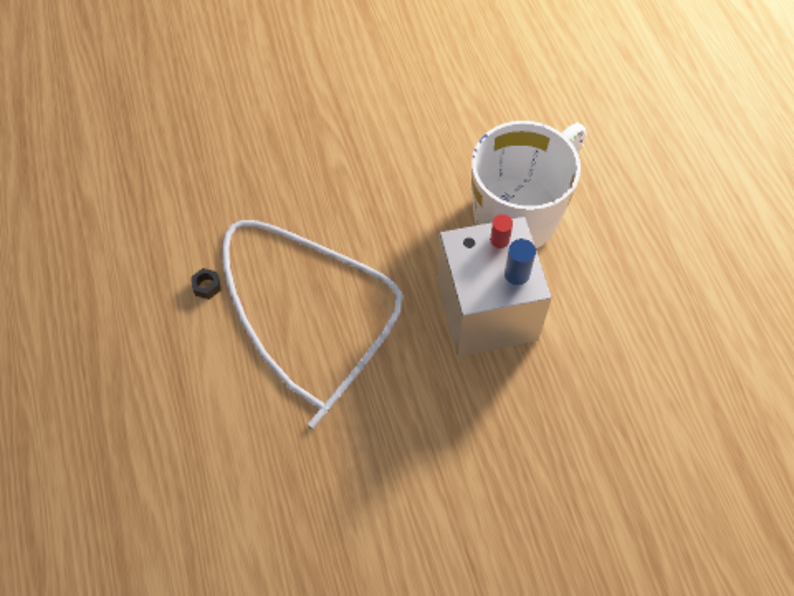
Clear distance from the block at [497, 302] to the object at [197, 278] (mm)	162
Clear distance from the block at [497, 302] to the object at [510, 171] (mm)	5
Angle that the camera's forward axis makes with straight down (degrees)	28
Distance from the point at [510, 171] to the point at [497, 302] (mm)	153
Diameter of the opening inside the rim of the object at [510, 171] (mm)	73
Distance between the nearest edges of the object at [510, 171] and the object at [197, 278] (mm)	199
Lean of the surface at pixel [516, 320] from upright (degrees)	0
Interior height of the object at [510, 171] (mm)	61
